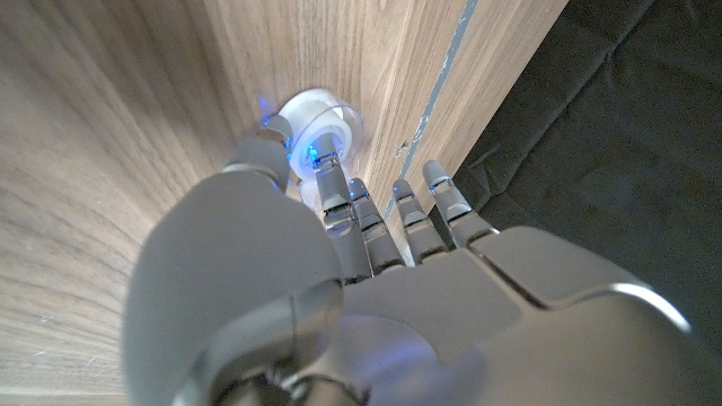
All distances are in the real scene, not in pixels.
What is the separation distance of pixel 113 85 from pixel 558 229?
654mm

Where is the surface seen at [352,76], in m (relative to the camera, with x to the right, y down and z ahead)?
(-0.002, -0.078, 0.159)

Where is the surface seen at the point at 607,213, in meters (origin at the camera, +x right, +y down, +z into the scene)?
(0.435, 0.007, 0.434)

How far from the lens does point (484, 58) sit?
0.904 ft

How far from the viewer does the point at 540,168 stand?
0.485 m

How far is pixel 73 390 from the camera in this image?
0.179m

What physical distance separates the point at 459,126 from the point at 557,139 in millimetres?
209

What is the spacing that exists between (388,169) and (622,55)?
14.09 inches

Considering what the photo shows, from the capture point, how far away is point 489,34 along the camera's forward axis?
246mm

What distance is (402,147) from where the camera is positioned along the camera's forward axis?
0.285m

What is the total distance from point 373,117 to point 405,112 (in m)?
0.045

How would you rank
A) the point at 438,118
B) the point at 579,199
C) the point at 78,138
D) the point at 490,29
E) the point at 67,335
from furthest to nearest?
the point at 579,199, the point at 438,118, the point at 490,29, the point at 67,335, the point at 78,138

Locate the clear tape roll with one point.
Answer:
(318,128)

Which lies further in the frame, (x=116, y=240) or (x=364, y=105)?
(x=364, y=105)

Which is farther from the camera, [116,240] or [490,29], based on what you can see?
[490,29]

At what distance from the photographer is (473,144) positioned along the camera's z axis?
20.52 inches

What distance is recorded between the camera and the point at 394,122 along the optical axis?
235 mm

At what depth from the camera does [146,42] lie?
8.5 centimetres
